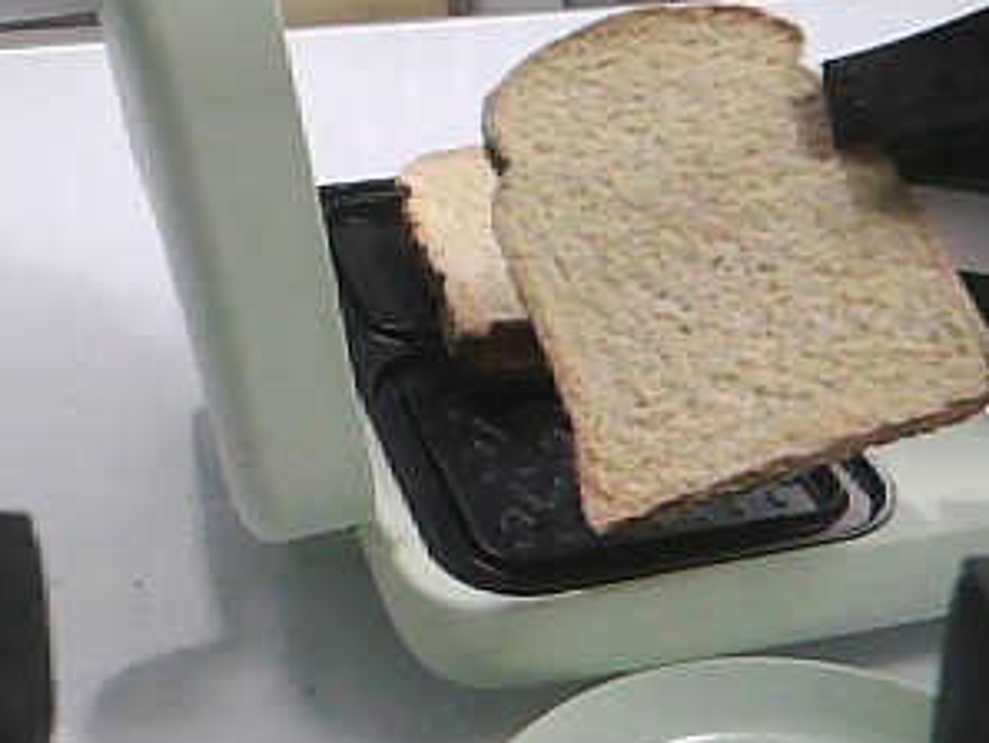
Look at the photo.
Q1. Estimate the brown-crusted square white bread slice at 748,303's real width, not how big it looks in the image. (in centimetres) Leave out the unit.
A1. 9.6

